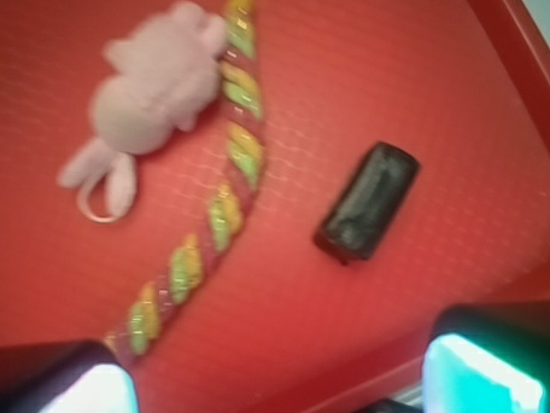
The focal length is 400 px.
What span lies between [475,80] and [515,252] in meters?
0.09

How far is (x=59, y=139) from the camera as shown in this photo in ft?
0.69

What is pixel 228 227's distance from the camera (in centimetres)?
19.2

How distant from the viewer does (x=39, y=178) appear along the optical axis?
0.21 m

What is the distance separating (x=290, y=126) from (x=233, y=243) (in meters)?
0.07

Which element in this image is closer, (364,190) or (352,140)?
(364,190)

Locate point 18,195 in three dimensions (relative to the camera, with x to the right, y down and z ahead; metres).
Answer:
(-0.135, -0.006, 0.206)

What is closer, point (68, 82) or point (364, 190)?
point (364, 190)

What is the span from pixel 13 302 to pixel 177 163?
0.366 feet

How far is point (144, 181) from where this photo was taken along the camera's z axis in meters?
0.20

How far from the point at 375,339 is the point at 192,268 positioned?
97mm

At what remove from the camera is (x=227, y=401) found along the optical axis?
0.19 metres

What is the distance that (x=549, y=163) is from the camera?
0.655 feet

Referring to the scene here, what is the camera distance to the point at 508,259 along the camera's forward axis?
7.69 inches

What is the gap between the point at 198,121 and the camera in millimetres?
208

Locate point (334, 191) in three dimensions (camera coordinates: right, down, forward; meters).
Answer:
(0.030, -0.008, 0.202)

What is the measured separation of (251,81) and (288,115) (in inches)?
1.00

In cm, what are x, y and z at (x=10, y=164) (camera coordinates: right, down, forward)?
(-14.1, -2.2, 20.8)

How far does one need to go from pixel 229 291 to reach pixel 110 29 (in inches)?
6.06

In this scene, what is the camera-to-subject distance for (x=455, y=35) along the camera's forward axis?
209mm
